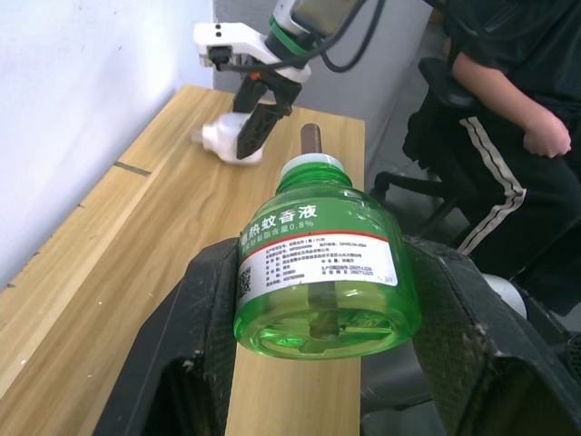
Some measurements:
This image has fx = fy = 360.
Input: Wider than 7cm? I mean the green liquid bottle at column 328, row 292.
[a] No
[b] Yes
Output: a
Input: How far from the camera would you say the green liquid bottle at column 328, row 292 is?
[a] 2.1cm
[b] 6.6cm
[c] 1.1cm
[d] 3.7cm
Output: b
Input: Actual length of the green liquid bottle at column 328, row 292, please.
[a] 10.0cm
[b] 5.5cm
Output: b
